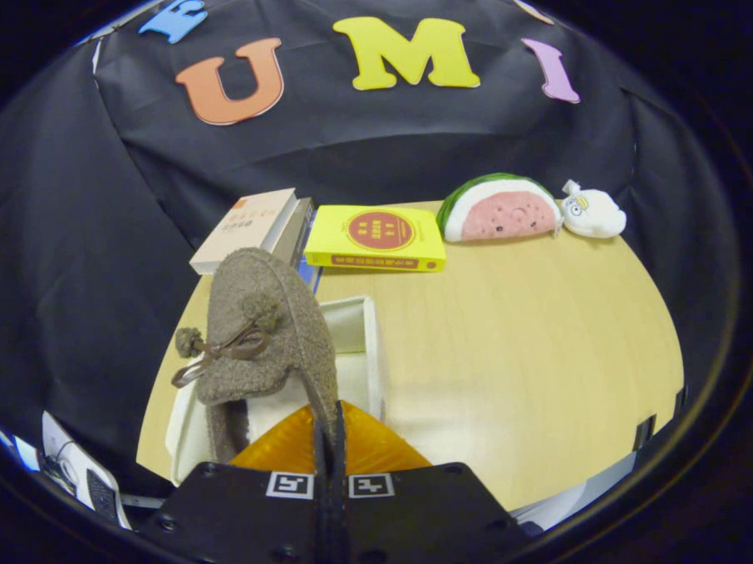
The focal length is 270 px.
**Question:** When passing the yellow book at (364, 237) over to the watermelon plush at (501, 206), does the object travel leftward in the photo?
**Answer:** no

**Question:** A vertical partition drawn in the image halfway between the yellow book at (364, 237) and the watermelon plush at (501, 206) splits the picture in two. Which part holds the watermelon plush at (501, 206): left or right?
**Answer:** right

